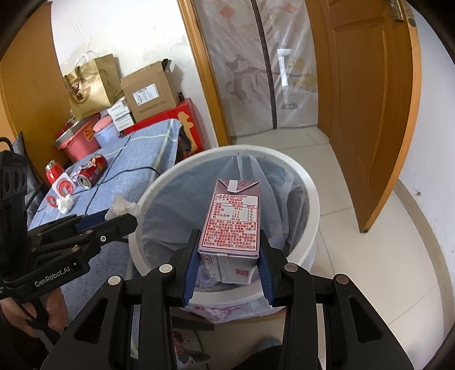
Operator: Looking at the picture, what's the actual width of the small purple carton at x=228, y=249 (millimeters)? No need to be exact.
Robot: 35 mm
Operator: How do the white round bin at x=218, y=306 and the white tissue at x=121, y=206 compare, which is closer to the camera?
Robot: the white round bin
